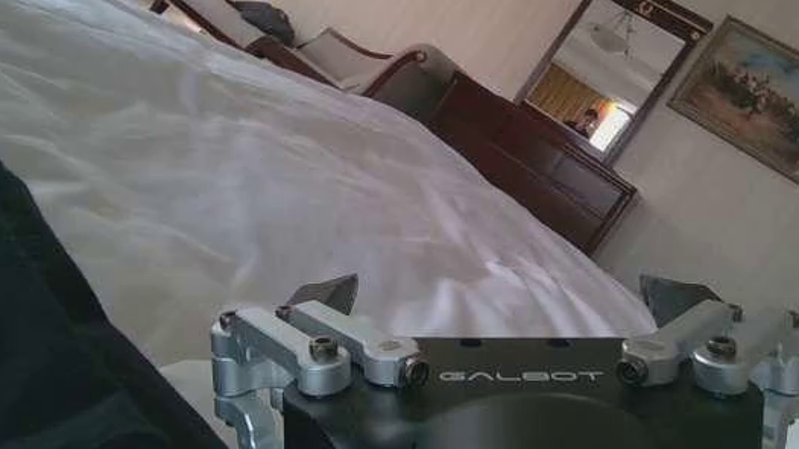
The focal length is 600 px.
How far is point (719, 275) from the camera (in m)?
3.159
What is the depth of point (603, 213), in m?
2.928
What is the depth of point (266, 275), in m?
0.397
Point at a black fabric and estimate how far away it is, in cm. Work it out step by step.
Position in the image: (268, 17)
Endpoints: (240, 1), (294, 33)
Size in the image = sqrt((294 - 240)^2 + (33 - 1)^2) = 63 px
Physical size ≈ 39.0 cm
Depth = focal length * physical size / size in the image = 600 * 39.0 / 63 = 371.4 cm
